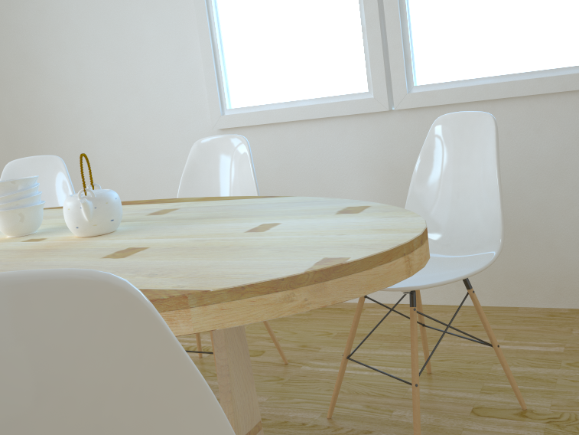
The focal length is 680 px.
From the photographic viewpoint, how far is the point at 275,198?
1.98 meters

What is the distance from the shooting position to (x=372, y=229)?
4.54 feet

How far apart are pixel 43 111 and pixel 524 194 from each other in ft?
8.84

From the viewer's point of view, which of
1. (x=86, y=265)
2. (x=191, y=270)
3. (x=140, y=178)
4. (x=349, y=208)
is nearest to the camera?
(x=191, y=270)

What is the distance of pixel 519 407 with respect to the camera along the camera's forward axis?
2.07 m

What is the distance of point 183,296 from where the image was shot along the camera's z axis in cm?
108

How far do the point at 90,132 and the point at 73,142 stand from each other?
15cm

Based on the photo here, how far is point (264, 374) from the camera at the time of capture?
257cm

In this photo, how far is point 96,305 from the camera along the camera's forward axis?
0.58 meters

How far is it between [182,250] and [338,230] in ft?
1.08

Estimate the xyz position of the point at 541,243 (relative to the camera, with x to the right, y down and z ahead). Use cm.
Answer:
(105, 11, 282)

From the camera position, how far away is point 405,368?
2450 mm

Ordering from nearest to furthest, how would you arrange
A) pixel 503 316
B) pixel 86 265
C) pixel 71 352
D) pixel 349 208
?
pixel 71 352
pixel 86 265
pixel 349 208
pixel 503 316

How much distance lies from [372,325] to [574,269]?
34.2 inches

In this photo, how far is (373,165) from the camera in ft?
10.1

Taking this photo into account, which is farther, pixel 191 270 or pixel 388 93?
pixel 388 93

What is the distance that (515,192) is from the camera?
2820 millimetres

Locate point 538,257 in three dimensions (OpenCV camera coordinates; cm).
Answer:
(105, 17, 283)

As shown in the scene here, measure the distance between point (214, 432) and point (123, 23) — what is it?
10.6 feet

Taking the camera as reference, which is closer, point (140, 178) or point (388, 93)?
point (388, 93)

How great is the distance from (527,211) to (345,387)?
3.62ft

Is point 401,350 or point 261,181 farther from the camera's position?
point 261,181

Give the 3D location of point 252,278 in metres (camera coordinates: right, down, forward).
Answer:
(-0.06, 0.10, 1.12)
